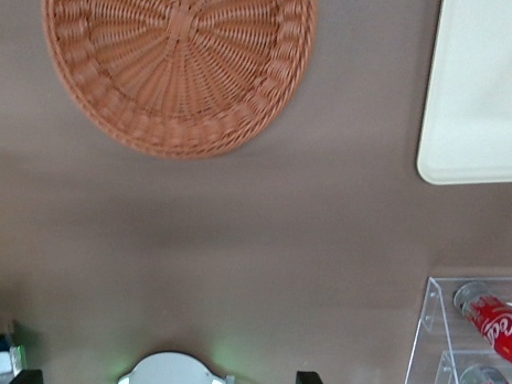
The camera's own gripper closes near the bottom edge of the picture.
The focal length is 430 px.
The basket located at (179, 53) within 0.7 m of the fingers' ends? Yes
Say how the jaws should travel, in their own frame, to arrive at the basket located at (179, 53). 0.016 m left, 0.215 m up and 0.386 m forward
